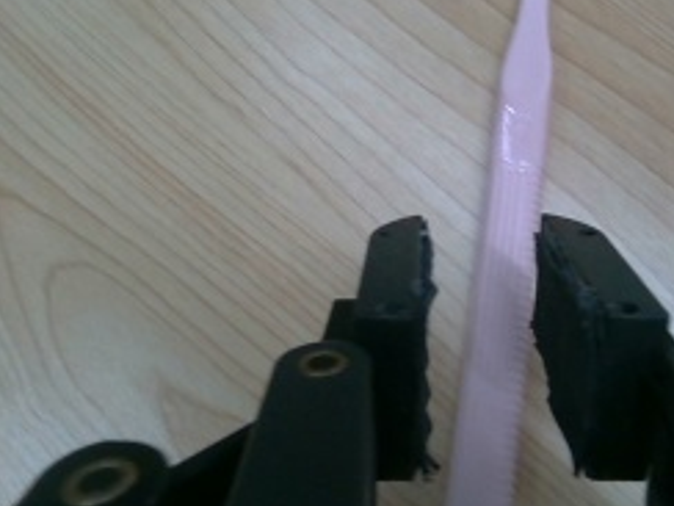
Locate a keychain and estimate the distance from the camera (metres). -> Not in frame.
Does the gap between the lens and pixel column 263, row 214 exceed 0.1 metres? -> Yes.
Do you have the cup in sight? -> No.
